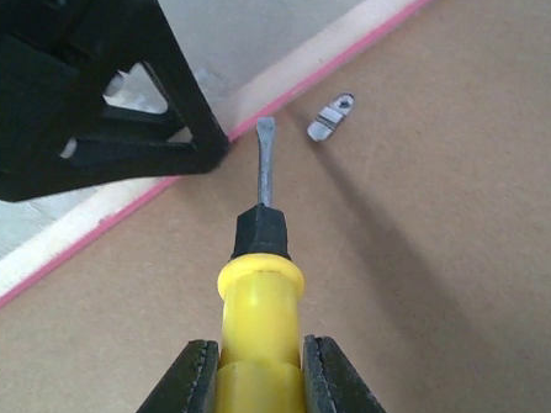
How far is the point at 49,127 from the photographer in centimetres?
11.4

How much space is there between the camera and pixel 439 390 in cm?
14.2

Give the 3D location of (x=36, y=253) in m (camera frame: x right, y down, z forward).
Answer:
(-0.093, 0.018, 0.184)

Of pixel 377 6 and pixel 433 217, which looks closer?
pixel 433 217

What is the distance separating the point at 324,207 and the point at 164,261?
6.1 cm

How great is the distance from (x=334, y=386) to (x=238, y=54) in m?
0.174

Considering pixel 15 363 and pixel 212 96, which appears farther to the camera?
pixel 212 96

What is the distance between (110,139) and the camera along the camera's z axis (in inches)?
5.73

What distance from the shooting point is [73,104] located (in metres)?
0.114

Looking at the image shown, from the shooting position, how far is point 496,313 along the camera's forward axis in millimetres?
145

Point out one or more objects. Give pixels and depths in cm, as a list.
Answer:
- yellow screwdriver (258,300): 9.4 cm
- metal clip (330,118): 17.7 cm
- brown backing board (455,276): 15.1 cm

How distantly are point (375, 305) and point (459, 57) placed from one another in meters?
0.095

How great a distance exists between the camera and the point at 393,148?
0.170 metres

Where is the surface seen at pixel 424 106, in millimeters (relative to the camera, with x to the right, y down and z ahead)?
(53, -36, 172)

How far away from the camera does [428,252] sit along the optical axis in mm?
155

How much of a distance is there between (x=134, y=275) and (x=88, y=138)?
0.189 ft

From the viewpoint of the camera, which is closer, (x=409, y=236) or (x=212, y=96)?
(x=409, y=236)

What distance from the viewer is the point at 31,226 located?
208 millimetres
